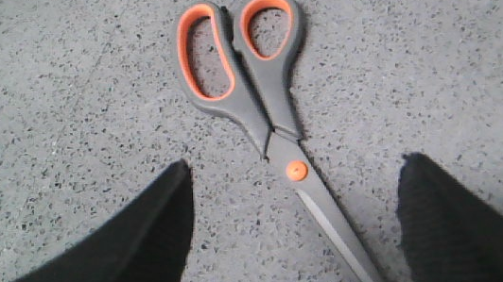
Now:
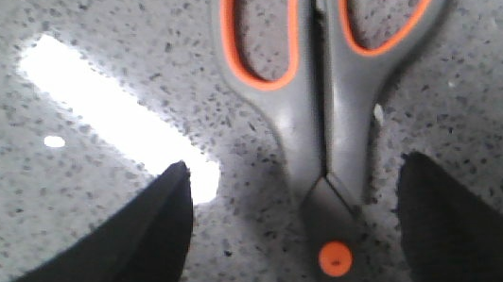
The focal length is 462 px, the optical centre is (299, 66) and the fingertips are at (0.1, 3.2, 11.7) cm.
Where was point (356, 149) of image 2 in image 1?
[284, 108]
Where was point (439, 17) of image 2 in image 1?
[303, 30]
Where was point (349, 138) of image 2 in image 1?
[279, 105]
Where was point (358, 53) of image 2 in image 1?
[265, 60]
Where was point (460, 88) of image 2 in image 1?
[332, 60]
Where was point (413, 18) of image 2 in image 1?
[287, 33]
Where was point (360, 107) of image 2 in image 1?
[278, 87]
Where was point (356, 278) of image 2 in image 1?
[317, 180]
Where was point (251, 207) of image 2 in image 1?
[239, 173]
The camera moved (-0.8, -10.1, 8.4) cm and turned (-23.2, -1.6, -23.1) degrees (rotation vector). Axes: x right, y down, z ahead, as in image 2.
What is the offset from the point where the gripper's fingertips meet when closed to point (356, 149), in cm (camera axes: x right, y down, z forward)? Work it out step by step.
Match in image 1: (284, 108)
Lens distortion: small
With the camera's turn undone = (284, 108) rotated by (23.2, 1.6, 23.1) degrees = (319, -86)
Shift in y = -86 - 149 = -235 px
Pixels from centre = -86 - 66 = -152 px
Depth = (focal length * move down - pixels from centre * move ahead) / shift = (462 * (-10.1) - (-152) * 8.4) / (-235) = (-4666.2 - (-1276.8)) / (-235) = -3389.4 / (-235) = 14.4 cm
Right of the camera = (x - centre x) * depth / focal length = (356 - 299) * 14.4 / 462 = 1.8 cm
Down from the camera = (y - centre y) * depth / focal length = (149 - 66) * 14.4 / 462 = 2.6 cm
Offset = (right, down, depth) - fingertips = (1.8, 2.6, 14.4) - (0.1, 3.2, 11.7) = (1.7, -0.6, 2.7) cm
Between the fingers? no
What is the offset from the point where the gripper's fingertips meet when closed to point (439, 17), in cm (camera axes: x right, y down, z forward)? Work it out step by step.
Match in image 1: (303, 30)
Lens distortion: small
With the camera's turn undone = (303, 30) rotated by (23.2, 1.6, 23.1) degrees = (373, -162)
Shift in y = -162 - 17 = -179 px
Pixels from centre = -162 - 66 = -228 px
Depth = (focal length * move down - pixels from centre * move ahead) / shift = (462 * (-10.1) - (-228) * 8.4) / (-179) = (-4666.2 - (-1915.2)) / (-179) = -2751 / (-179) = 15.4 cm
Right of the camera = (x - centre x) * depth / focal length = (439 - 299) * 15.4 / 462 = 4.7 cm
Down from the camera = (y - centre y) * depth / focal length = (17 - 66) * 15.4 / 462 = -1.6 cm
Offset = (right, down, depth) - fingertips = (4.7, -1.6, 15.4) - (0.1, 3.2, 11.7) = (4.6, -4.8, 3.7) cm
Between the fingers? no
